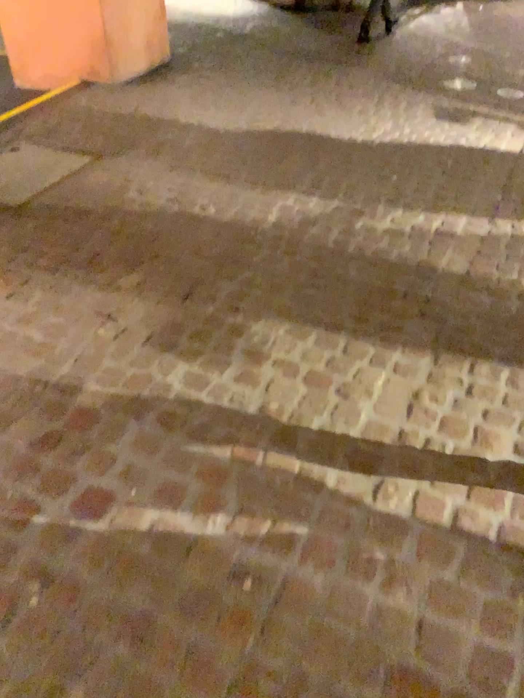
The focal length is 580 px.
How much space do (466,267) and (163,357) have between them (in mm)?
1420

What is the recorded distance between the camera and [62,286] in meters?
2.34

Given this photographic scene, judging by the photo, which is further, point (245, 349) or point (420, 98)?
point (420, 98)

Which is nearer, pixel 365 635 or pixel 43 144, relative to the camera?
pixel 365 635

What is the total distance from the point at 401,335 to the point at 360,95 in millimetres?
3407

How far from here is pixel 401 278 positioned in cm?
248

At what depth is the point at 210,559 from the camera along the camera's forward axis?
1.39m

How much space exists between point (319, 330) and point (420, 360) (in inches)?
14.9

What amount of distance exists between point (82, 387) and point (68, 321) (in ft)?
1.25

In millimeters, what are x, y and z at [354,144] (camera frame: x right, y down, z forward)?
(618, -1298, 3842)

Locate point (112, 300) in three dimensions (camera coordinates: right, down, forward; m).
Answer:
(-0.58, -0.16, 2.27)

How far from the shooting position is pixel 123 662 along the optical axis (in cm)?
120

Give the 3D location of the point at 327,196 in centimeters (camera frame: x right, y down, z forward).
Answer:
(36, -78, 313)

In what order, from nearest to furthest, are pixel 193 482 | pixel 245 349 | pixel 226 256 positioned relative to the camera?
pixel 193 482, pixel 245 349, pixel 226 256

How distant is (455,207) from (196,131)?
1.84 meters

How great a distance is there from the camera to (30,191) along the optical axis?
310cm

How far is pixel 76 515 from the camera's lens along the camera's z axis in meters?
1.47

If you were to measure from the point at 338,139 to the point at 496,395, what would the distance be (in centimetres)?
254

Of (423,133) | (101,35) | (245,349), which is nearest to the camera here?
(245,349)

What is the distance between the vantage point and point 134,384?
189 cm

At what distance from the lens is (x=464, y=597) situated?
52.6 inches

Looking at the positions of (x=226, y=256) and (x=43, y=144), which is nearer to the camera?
(x=226, y=256)

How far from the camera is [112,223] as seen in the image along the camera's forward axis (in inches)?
110
